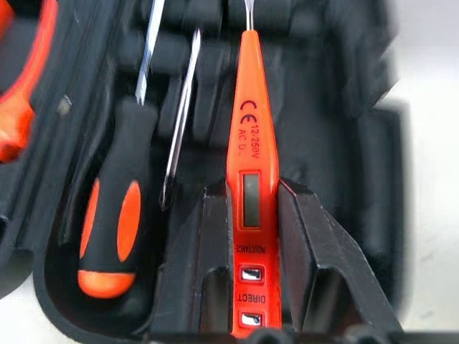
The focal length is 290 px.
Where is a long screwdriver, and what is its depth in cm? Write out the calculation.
Position in the image: (252, 163)
Endpoints: (227, 169), (278, 168)
Size in pixels = sqrt((278 - 227)^2 + (169 - 168)^2) = 51 px
True size ≈ 1.7 cm
Distance = focal length * true size / size in pixels = 290 * 1.7 / 51 = 9.7 cm
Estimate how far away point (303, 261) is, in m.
0.064
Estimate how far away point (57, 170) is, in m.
0.109
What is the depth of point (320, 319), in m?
0.063
